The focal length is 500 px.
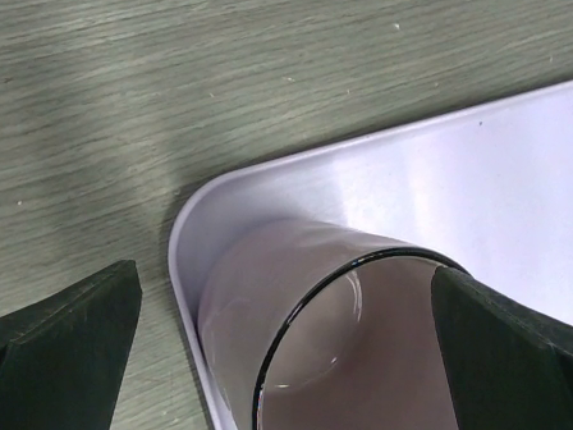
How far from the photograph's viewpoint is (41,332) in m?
0.09

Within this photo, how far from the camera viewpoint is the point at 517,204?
0.28 meters

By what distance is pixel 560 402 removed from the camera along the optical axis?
78 millimetres

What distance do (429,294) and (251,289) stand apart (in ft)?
0.22

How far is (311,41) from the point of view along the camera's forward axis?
220mm

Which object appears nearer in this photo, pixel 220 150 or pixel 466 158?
pixel 220 150

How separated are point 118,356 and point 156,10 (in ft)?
0.43

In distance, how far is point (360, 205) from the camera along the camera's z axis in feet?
0.78

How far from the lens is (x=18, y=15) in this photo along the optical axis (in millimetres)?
177

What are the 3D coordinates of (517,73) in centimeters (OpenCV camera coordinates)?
(12.4, -7.6, 26.7)

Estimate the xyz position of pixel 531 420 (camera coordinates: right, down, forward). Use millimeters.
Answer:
(44, 36, 88)

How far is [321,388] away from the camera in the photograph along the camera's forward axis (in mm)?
230

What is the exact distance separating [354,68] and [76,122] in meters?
0.12

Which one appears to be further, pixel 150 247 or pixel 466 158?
pixel 466 158

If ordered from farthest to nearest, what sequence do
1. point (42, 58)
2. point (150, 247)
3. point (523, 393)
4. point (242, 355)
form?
1. point (150, 247)
2. point (42, 58)
3. point (242, 355)
4. point (523, 393)

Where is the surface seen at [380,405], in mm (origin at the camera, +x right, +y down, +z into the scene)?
(40, 80, 210)

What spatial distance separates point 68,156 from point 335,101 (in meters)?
0.12

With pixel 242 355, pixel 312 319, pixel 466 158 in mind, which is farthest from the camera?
pixel 466 158

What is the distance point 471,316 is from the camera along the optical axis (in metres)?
0.12

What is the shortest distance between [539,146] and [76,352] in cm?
26.2

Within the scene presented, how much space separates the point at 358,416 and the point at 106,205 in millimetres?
136

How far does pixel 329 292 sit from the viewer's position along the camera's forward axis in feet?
0.76

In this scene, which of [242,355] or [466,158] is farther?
[466,158]
